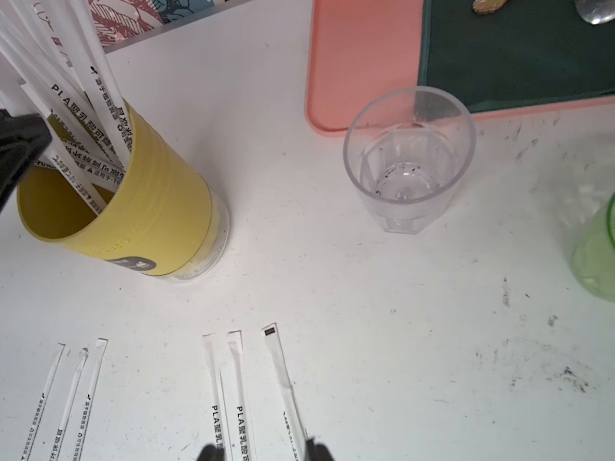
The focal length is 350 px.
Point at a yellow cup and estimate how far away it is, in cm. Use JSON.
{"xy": [159, 230], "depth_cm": 27.9}
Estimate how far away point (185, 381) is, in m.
0.355
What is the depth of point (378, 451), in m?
0.279
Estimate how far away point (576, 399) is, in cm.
24.3
